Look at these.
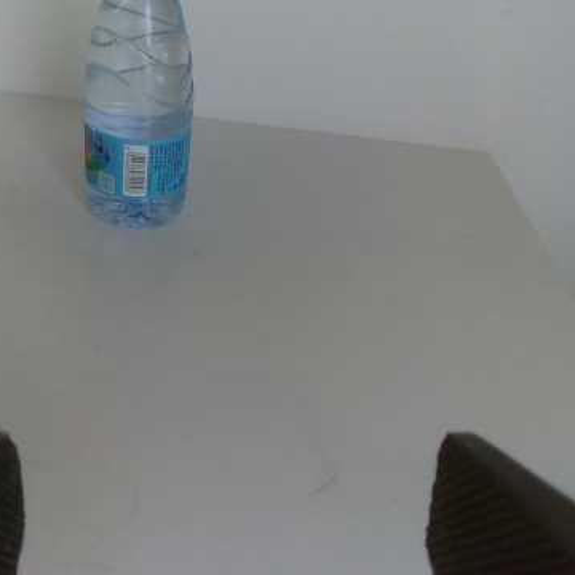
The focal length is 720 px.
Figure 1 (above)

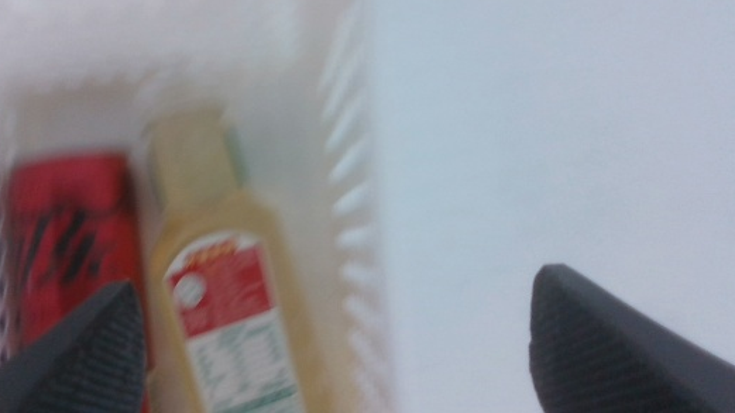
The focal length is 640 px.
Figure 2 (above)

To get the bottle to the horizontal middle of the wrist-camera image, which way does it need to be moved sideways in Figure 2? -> right
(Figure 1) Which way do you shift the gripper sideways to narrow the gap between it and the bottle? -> left
